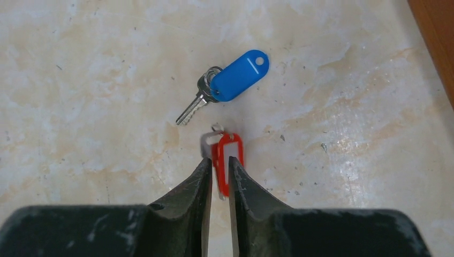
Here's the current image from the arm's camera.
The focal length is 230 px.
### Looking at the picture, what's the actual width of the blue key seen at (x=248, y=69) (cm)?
2.2

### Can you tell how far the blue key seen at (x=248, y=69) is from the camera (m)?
0.169

